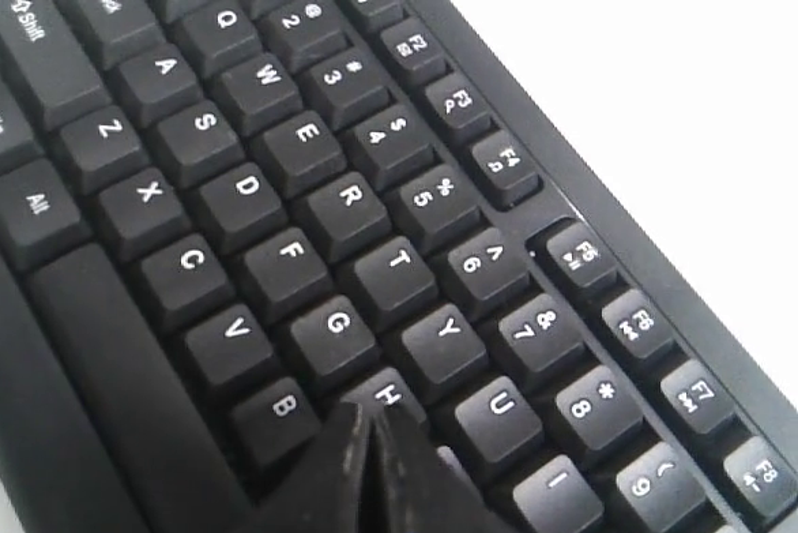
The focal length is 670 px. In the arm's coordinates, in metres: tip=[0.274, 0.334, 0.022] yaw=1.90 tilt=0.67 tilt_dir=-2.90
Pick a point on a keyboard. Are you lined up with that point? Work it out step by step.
Keyboard: at (221, 218)
Spot straight below the gripper: (364, 491)
Offset right in the image ~ -0.032 m
Offset up in the image ~ 0.056 m
Image right, in the arm's axes = (cos(yaw), sin(yaw)) = (cos(1.90), sin(1.90)) = (-0.323, 0.946)
Image up, in the arm's axes = (-sin(yaw), cos(yaw)) = (-0.946, -0.323)
Move = offset right * image right + offset up * image up = -0.032 * (-0.323, 0.946) + 0.056 * (-0.946, -0.323) = (-0.043, -0.048) m
New position = tip + move = (0.274, 0.334) + (-0.043, -0.048) = (0.231, 0.286) m
Distance to move = sqrt((-0.043)**2 + (-0.048)**2) = 0.064 m
Lined up (within 0.02 m)? 0.064 >= 0.02, so no
